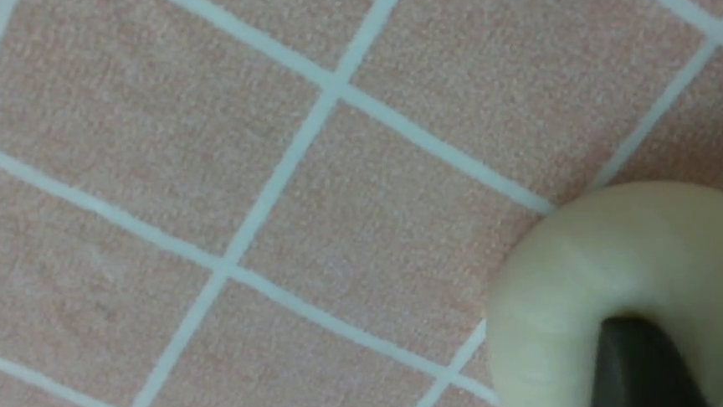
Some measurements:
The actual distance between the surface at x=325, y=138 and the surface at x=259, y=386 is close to 53 mm.
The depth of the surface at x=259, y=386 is 149 mm.
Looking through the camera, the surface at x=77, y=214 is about 135 mm away.
